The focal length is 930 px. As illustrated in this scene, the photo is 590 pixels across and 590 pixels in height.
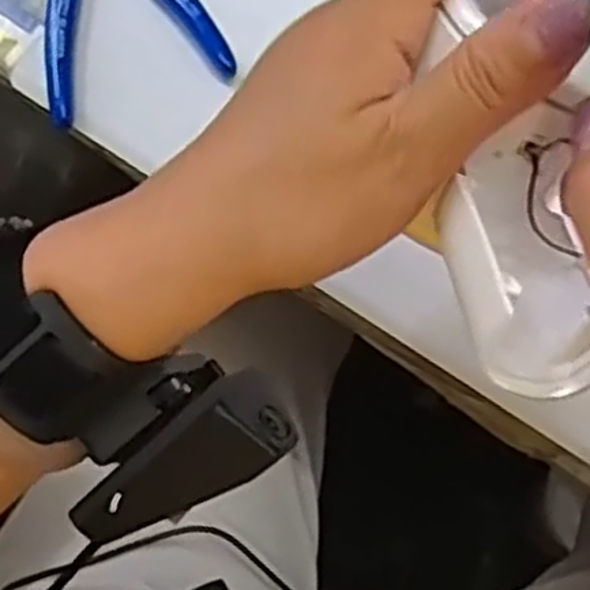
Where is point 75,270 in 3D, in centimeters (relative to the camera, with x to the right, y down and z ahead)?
(-5.8, -0.6, 24.4)

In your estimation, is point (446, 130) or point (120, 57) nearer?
point (446, 130)

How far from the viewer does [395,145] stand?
0.732ft

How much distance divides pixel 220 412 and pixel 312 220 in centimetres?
6.4

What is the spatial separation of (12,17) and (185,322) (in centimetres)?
23.6

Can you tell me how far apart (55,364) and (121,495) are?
0.173 feet

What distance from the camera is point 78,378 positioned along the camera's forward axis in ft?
0.80

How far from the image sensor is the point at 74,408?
0.834ft

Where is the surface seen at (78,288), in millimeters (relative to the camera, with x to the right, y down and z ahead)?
(-57, -2, 242)

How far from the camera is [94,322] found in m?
0.24

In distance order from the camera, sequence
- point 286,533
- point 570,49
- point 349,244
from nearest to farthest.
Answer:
point 570,49, point 349,244, point 286,533

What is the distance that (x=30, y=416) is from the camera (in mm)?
254

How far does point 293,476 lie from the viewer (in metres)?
0.56

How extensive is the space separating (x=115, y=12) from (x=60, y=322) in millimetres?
210

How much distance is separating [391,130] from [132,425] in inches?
4.43

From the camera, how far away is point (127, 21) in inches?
15.89

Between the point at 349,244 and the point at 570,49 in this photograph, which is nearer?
the point at 570,49

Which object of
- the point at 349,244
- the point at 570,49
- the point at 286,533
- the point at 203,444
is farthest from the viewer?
the point at 286,533

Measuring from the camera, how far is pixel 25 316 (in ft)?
0.80

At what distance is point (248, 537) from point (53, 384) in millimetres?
306

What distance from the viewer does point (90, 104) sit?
398 mm

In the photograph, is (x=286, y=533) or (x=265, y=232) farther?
(x=286, y=533)

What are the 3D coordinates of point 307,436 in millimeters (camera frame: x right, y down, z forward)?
(8, 91, 592)
